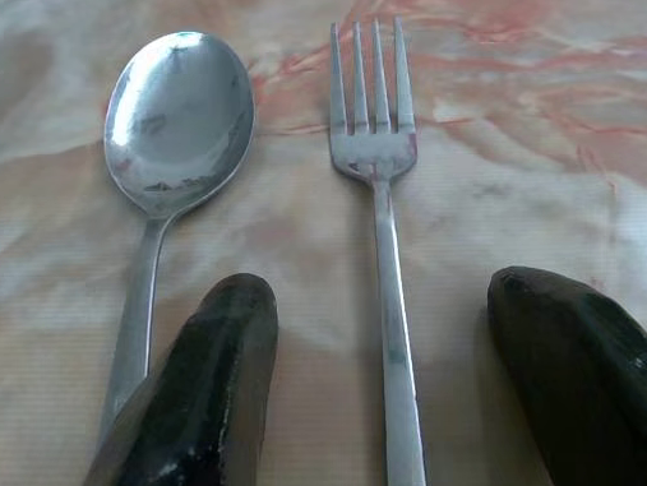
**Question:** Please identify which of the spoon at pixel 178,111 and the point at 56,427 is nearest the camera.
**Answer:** point at 56,427

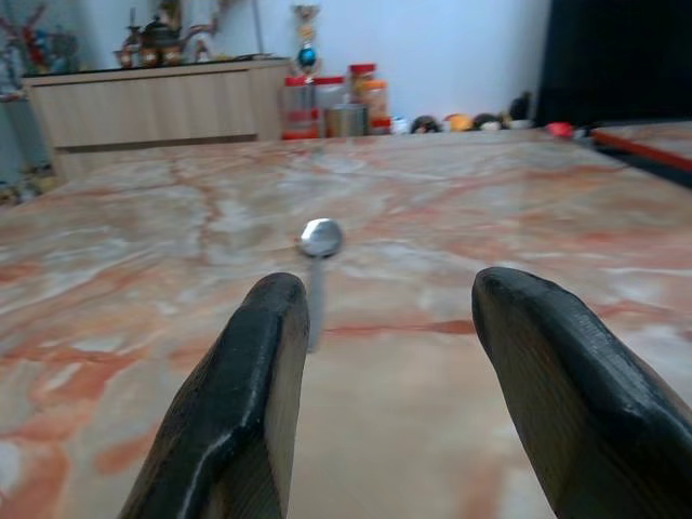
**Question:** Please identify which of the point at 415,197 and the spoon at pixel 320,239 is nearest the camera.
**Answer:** spoon at pixel 320,239

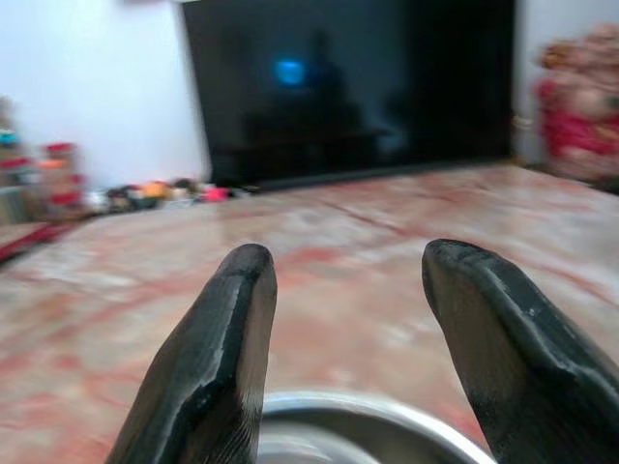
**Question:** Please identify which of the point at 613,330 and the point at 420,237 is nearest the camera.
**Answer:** point at 613,330

